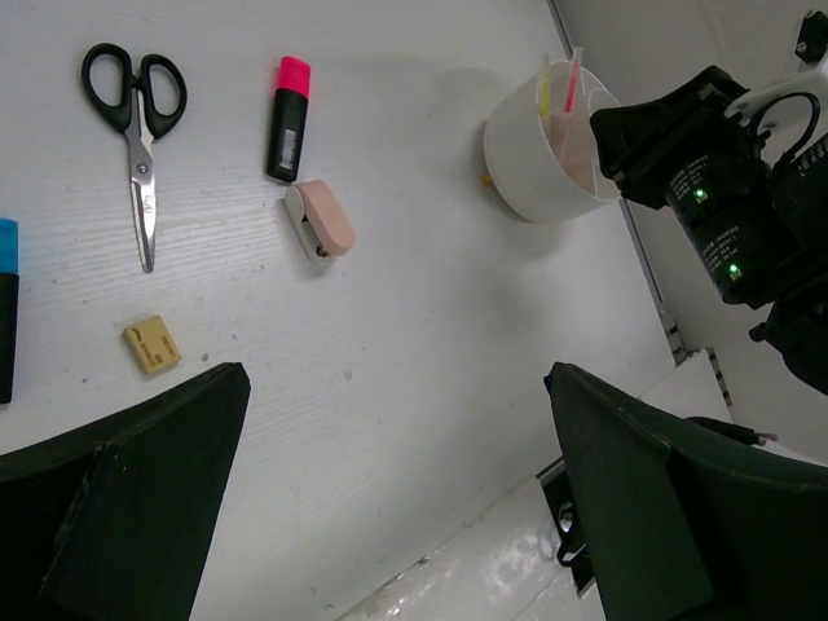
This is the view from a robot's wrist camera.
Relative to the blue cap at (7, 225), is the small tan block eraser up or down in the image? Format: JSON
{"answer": "down"}
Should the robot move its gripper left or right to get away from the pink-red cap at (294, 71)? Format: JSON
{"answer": "right"}
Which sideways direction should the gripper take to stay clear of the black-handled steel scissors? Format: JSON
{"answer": "right"}
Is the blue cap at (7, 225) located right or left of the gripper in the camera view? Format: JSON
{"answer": "left"}
